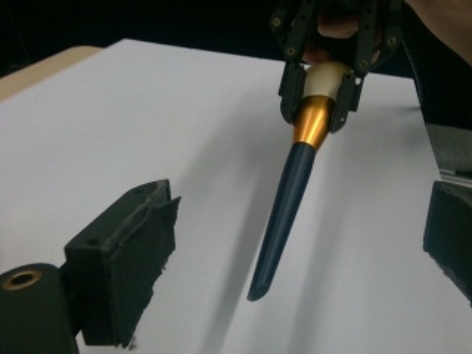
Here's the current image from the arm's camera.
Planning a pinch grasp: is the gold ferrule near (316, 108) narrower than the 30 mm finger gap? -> yes
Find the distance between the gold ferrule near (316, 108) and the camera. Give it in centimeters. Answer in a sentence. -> The distance from the camera to the gold ferrule near (316, 108) is 20.6 cm.
